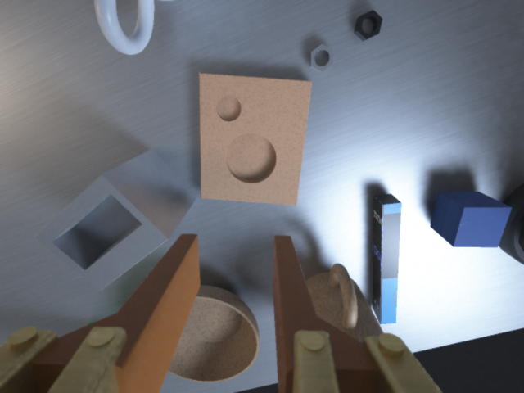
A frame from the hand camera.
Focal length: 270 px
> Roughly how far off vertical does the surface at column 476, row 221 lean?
90°
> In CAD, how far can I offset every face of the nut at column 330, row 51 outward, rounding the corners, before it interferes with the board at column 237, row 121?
9 millimeters
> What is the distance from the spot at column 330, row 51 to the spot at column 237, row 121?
85 millimeters
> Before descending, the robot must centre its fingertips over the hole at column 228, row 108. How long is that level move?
54 millimeters
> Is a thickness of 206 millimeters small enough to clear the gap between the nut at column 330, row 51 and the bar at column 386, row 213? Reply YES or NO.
NO
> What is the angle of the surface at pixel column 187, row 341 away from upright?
51°
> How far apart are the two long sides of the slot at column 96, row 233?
29 millimeters
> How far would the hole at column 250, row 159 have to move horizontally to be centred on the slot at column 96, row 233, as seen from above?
106 millimeters
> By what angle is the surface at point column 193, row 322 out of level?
0°
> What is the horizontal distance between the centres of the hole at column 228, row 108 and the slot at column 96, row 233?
113 millimeters
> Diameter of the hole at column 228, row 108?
20 millimeters
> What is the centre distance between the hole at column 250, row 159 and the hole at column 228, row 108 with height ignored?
43 millimeters
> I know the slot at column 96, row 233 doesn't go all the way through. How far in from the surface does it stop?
23 millimeters
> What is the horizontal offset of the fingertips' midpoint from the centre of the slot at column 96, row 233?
106 millimeters
